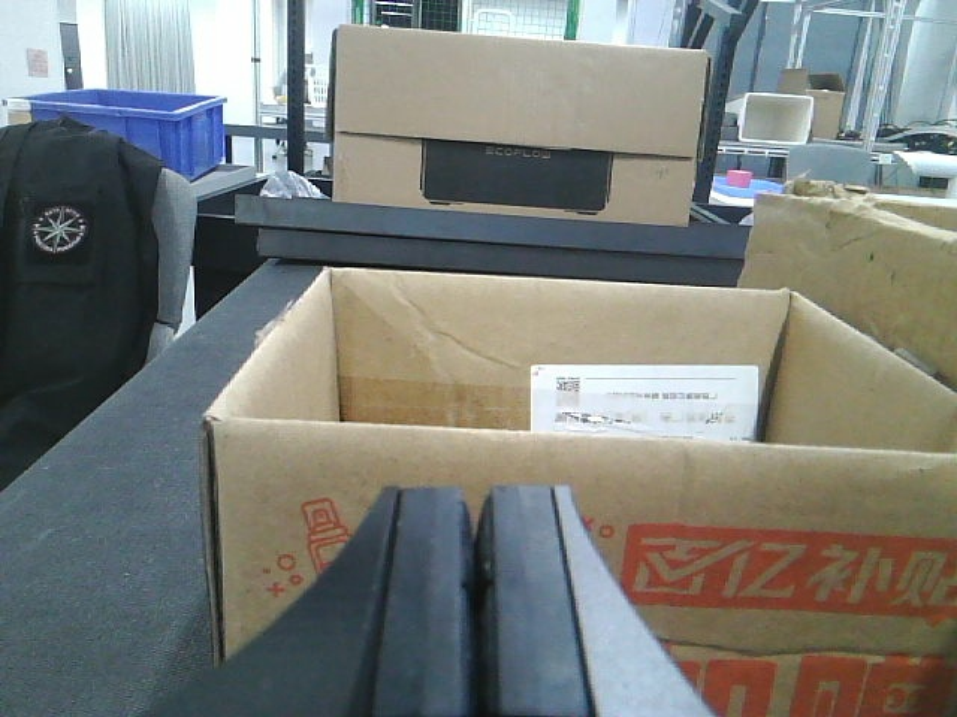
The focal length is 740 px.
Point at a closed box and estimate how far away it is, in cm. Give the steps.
Position in the image: (516, 127)
Endpoints: (327, 112), (699, 140)
Size in the image = sqrt((699 - 327)**2 + (140 - 112)**2) = 373 px
Actual size ~ 47.0 cm
Distance from the camera = focal length * actual size / size in the image = 740 * 47.0 / 373 = 93.2 cm
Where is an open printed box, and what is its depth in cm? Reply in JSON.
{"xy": [494, 450], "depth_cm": 20.9}
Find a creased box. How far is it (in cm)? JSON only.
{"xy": [854, 269], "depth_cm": 38.3}
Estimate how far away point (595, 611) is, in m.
0.077
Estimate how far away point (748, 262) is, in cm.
54.6
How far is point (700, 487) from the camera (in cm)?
21.0
